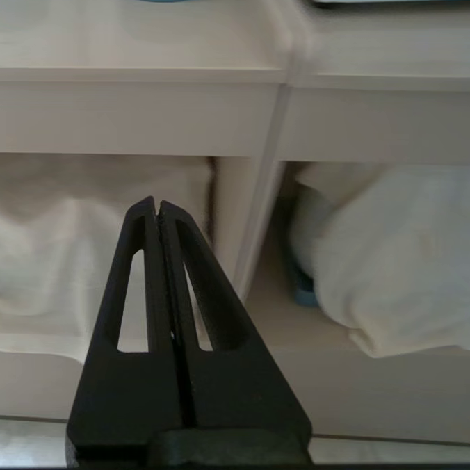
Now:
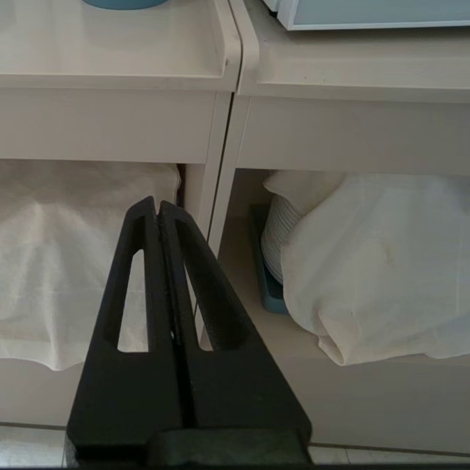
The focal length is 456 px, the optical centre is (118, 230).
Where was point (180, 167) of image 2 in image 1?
[212, 161]
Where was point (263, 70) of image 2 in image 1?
[317, 61]
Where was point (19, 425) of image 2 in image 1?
[45, 419]
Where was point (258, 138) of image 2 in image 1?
[308, 129]
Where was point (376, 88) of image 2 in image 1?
[432, 78]
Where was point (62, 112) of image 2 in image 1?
[112, 105]
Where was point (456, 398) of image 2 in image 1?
out of view
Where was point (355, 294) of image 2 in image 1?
[388, 286]
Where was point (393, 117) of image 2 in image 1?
[447, 107]
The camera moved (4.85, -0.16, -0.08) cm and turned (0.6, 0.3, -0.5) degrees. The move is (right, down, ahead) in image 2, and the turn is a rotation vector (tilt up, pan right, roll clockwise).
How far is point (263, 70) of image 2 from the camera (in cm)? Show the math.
Same point in image 1: (317, 61)
Lens distortion: small
Without the rotation = (317, 61) rotated by (-0.6, -0.3, 0.5) degrees = (315, 69)
Shift in x = 315 - 263 = 52 px
Pixels from centre = 315 - 118 = 197 px
Depth = (focal length × move right - pixels from centre × move ahead) / shift = (456 × 4.85 - 197 × (-0.08)) / 52 = (2211.6 - (-15.76)) / 52 = 2227.36 / 52 = 42.8 cm
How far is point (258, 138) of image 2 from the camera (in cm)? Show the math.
Same point in image 1: (308, 129)
Lens distortion: small
Without the rotation = (308, 129) rotated by (-0.6, -0.3, 0.5) degrees = (306, 136)
Shift in x = 306 - 258 = 48 px
Pixels from centre = 306 - 118 = 188 px
Depth = (focal length × move right - pixels from centre × move ahead) / shift = (456 × 4.85 - 188 × (-0.08)) / 48 = (2211.6 - (-15.04)) / 48 = 2226.64 / 48 = 46.4 cm
